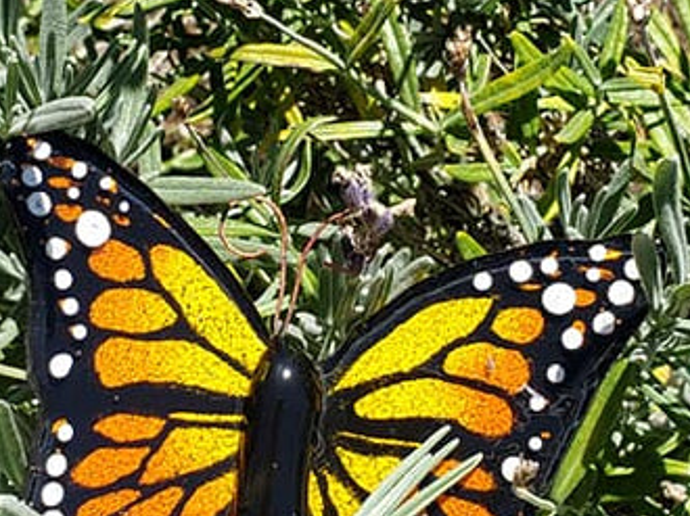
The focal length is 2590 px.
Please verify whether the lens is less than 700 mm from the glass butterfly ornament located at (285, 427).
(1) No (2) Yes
2

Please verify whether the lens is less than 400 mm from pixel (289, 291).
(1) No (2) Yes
1

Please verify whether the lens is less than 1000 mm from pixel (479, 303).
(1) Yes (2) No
1

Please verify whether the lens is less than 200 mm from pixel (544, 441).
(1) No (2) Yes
1

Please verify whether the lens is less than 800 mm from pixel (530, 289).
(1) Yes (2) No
1

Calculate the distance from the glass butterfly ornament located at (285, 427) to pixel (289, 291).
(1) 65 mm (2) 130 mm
1

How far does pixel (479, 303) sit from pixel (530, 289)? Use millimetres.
9 mm

